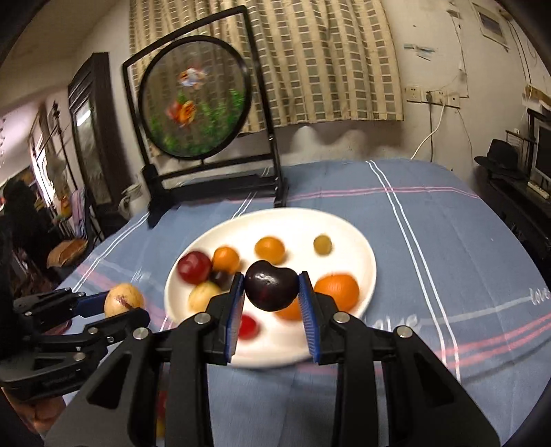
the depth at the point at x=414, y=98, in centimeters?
71.8
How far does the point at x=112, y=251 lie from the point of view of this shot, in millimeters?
390
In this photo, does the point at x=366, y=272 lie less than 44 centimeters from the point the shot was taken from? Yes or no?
yes
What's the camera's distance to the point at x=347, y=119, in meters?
0.839
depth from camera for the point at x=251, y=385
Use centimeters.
14.7
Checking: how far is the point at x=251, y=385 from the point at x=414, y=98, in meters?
1.180
